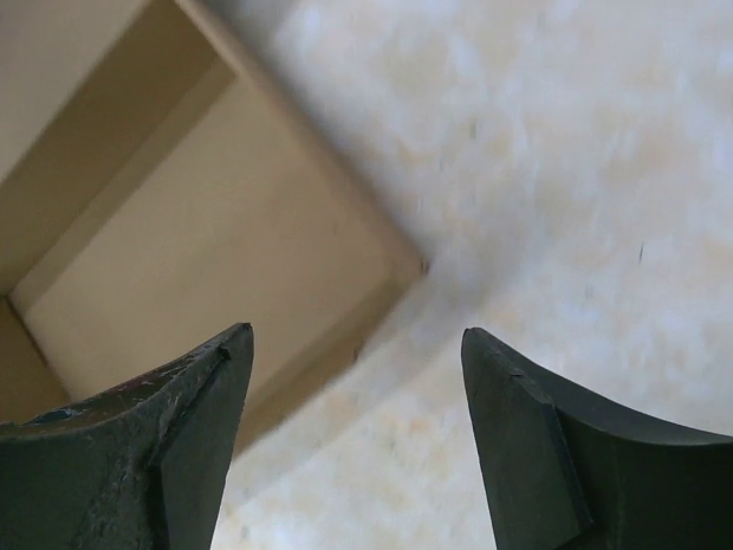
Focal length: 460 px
[INFO] farthest of pixel (302,392) and pixel (123,50): pixel (302,392)
[INFO] estimated depth of pixel (346,199) (meters): 0.264
[INFO] pixel (220,68) range from camera (meters): 0.274
[INFO] pixel (529,151) depth (meters): 0.239
[INFO] closer to viewer pixel (164,309) vs pixel (621,354): pixel (621,354)
